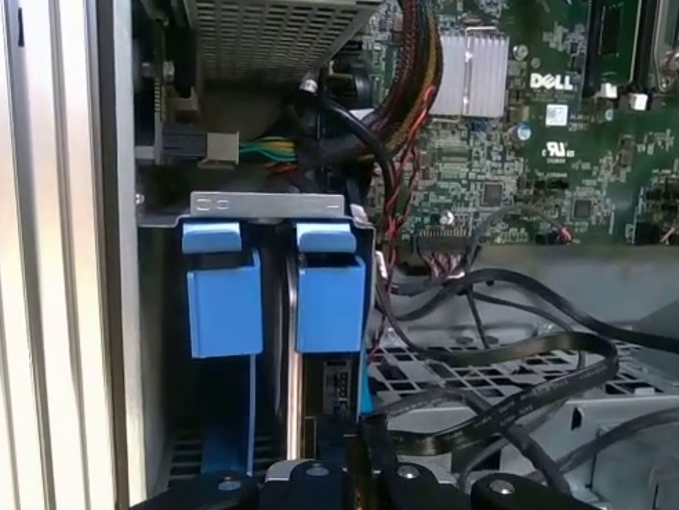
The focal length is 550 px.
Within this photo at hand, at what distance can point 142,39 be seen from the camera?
5.76 inches

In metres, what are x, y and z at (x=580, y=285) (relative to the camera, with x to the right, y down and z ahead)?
(0.154, 0.020, 0.358)

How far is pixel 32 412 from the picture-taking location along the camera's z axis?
0.291m

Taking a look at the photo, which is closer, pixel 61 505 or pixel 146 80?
pixel 146 80

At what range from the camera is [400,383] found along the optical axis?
26.9cm

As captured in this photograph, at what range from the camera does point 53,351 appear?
289mm

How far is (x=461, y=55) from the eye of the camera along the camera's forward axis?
0.297m

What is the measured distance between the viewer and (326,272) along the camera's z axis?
163 mm

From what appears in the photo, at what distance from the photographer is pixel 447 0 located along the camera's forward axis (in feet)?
0.979

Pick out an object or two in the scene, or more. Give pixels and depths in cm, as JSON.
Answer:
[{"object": "green motherboard", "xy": [554, 123], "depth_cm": 32.3}, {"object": "disk", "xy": [308, 393], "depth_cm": 17.6}]

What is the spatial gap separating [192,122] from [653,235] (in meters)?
0.287

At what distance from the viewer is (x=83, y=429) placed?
0.980 feet

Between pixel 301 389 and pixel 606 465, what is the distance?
16.9cm

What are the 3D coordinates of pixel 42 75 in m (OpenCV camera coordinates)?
(-0.151, -0.092, 0.270)

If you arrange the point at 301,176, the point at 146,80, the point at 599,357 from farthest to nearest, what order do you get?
the point at 599,357 → the point at 301,176 → the point at 146,80

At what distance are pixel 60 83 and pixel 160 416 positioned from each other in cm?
17.8

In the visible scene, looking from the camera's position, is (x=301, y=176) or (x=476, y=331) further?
(x=476, y=331)

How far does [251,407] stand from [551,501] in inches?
5.21
